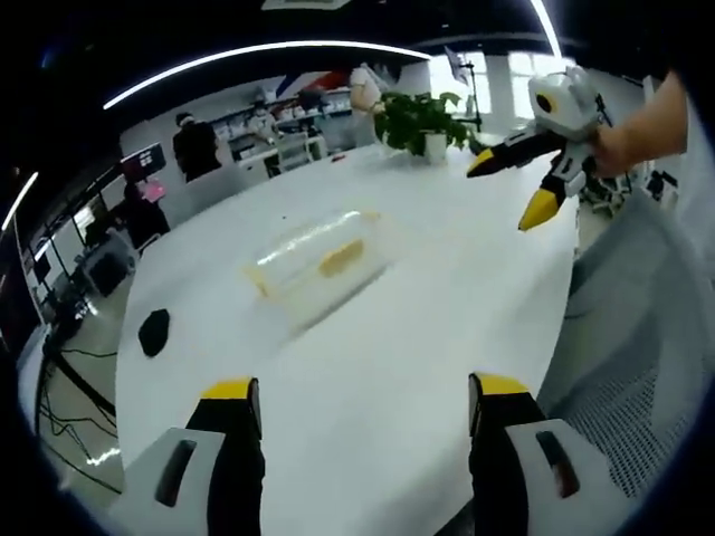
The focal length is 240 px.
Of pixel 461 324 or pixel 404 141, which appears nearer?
pixel 461 324

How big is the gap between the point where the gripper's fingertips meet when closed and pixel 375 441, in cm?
9.8

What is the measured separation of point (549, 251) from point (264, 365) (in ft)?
1.455

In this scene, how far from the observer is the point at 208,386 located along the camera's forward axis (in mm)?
209

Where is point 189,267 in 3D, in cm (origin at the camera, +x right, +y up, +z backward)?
(-41.3, 0.3, -45.3)

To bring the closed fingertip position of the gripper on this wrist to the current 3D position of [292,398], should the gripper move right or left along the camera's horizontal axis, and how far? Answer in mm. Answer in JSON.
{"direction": "left", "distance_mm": 67}

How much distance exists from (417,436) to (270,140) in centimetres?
493.9

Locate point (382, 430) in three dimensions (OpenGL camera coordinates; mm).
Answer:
(16, -135, -165)

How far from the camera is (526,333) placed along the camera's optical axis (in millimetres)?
207

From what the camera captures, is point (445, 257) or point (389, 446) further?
point (445, 257)

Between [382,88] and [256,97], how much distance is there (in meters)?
4.160

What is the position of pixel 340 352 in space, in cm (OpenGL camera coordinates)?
(-2.4, -8.8, -23.7)

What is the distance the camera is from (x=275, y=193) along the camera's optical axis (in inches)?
30.75

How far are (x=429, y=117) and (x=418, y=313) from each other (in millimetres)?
708

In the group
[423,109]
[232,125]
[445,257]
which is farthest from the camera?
[232,125]

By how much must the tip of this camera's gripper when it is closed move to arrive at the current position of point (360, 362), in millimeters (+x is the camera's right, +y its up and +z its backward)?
(-1, -43, -100)

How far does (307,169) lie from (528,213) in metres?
1.043

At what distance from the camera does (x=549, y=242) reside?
0.320m

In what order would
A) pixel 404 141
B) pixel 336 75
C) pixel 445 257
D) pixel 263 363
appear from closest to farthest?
pixel 263 363 → pixel 445 257 → pixel 404 141 → pixel 336 75

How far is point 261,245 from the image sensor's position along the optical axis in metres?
0.463

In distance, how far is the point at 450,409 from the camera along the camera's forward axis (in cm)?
16.8

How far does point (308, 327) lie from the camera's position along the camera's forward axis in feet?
0.889

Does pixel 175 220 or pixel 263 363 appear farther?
pixel 175 220

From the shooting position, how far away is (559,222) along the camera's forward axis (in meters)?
0.365

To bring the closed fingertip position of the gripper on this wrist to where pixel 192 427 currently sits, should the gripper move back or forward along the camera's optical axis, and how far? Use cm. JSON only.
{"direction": "back", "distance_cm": 7.0}

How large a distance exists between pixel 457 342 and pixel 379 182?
1.834 feet

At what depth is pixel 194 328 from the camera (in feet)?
0.948
